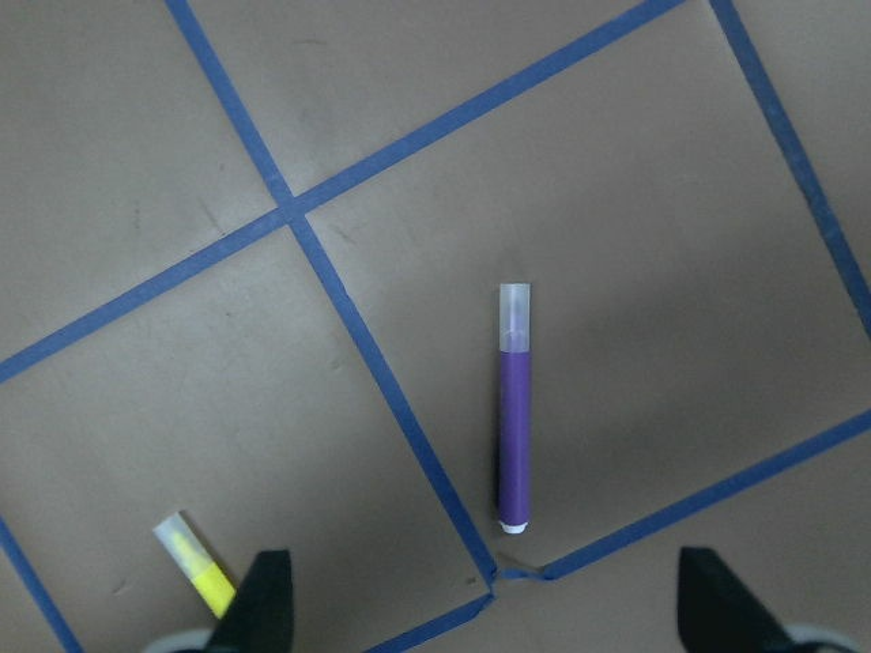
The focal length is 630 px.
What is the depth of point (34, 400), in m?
0.323
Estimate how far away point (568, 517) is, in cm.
31.0
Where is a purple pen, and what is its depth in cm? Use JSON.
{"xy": [512, 293], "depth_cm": 30.3}
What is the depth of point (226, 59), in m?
0.302
